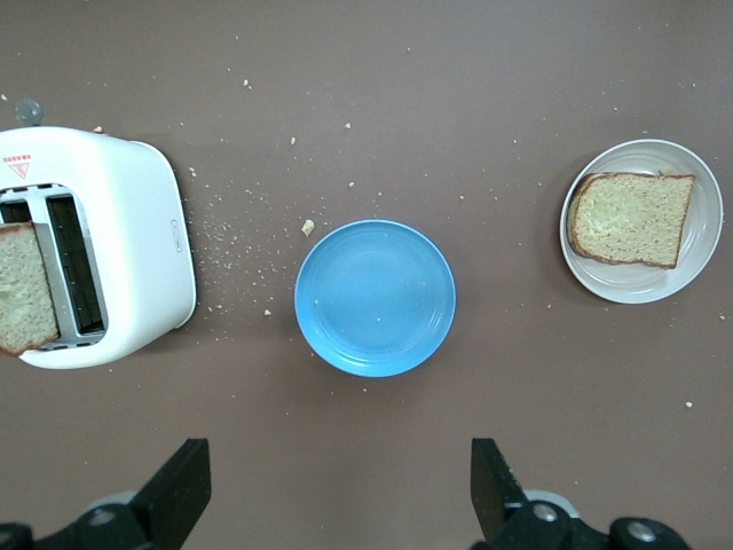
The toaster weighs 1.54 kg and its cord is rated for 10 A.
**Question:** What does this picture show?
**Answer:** A brown surface scattered with crumbs holds a toaster with bread at its slots, an empty blue plate and a pale plate with bread on it, with dark gripper parts at the bottom edge.

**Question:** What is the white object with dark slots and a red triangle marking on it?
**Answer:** A toaster

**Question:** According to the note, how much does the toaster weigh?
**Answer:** 1.54 kg

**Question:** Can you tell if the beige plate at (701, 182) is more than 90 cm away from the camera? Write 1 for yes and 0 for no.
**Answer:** 0

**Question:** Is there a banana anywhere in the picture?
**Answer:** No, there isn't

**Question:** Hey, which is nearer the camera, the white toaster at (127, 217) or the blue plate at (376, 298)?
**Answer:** the white toaster

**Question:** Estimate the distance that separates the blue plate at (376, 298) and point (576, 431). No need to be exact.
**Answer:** ~33 cm

